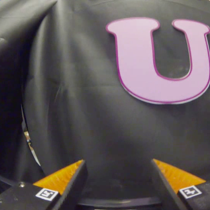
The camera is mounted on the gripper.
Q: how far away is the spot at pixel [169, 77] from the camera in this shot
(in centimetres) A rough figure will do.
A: 29 centimetres
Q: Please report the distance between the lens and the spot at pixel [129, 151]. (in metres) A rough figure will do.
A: 0.35 metres
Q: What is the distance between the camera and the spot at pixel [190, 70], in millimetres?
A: 267 millimetres
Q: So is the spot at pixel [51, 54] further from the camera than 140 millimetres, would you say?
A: yes
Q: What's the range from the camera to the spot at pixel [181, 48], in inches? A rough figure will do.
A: 10 inches
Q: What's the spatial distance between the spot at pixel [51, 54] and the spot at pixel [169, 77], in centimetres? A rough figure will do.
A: 33 centimetres
